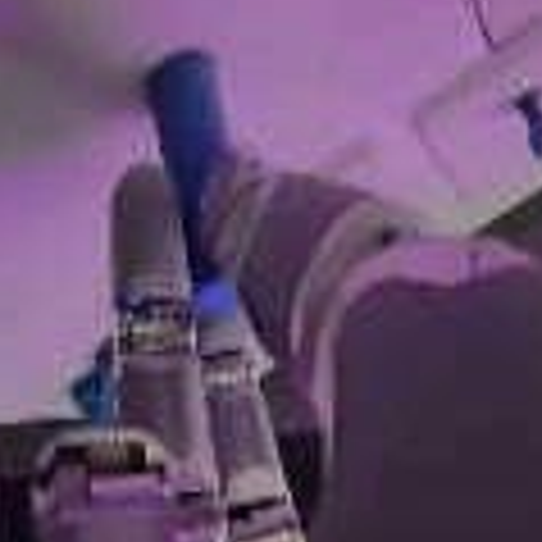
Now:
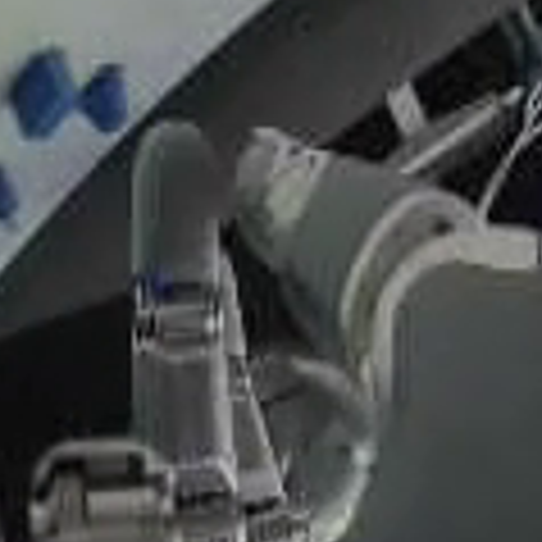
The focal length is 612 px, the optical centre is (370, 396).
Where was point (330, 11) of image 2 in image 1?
out of view
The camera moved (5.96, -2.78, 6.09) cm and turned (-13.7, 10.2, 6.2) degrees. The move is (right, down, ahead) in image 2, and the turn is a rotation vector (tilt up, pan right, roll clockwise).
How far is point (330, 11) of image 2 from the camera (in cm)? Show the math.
Same point in image 1: out of view, so can't triangulate
Estimated depth ≈ 34.1 cm
